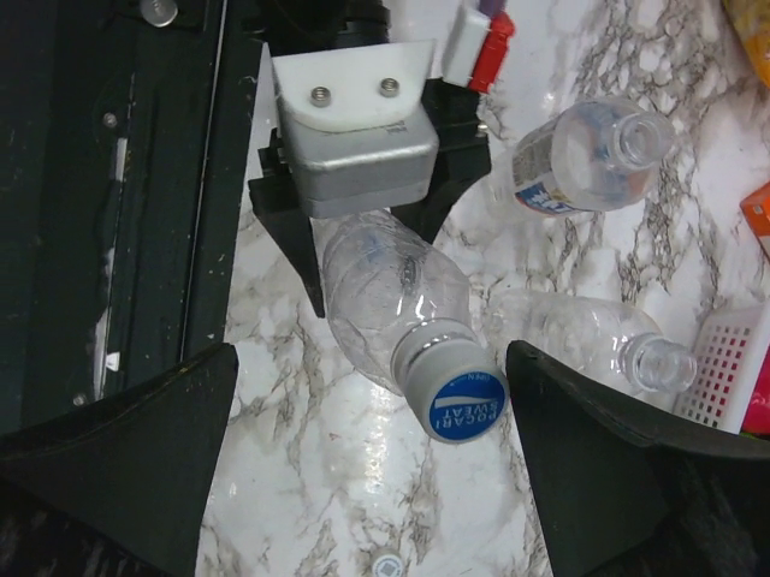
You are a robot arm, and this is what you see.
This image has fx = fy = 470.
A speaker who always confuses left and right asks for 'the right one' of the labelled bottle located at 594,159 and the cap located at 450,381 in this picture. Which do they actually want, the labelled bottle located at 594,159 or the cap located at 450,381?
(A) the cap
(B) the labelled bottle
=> (A) the cap
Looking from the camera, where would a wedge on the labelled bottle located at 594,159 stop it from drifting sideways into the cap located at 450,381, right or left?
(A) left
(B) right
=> (A) left
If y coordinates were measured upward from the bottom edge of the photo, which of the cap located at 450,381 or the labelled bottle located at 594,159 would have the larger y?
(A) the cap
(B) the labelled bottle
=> (B) the labelled bottle
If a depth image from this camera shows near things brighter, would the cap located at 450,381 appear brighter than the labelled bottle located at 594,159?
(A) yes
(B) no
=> (A) yes
